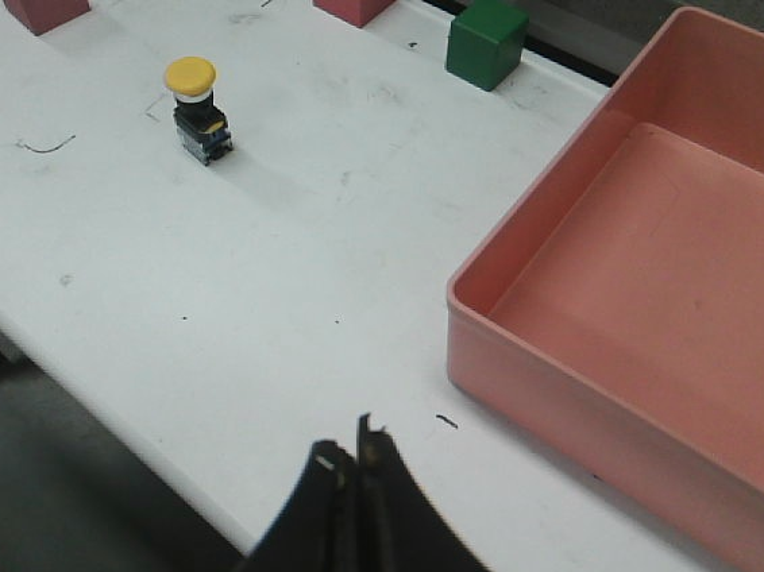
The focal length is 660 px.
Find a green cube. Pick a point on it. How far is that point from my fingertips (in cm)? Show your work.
Where the fingertips would meet: pixel (358, 490), depth ≈ 11.7 cm
Green cube: pixel (487, 34), depth ≈ 54.2 cm
Ahead = object depth - fingertip depth = 54.2 - 11.7 = 42.5 cm
Right of the fingertips ≈ 11.6 cm
Down from the fingertips ≈ -25.4 cm
Total distance = √(ahead² + right² + down²) = √(42.5² + 11.6² + (-25.4)²) = 50.9 cm
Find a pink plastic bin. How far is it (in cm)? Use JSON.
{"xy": [613, 310], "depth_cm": 45.7}
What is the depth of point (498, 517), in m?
0.389
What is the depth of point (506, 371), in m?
0.366
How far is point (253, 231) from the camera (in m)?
0.503
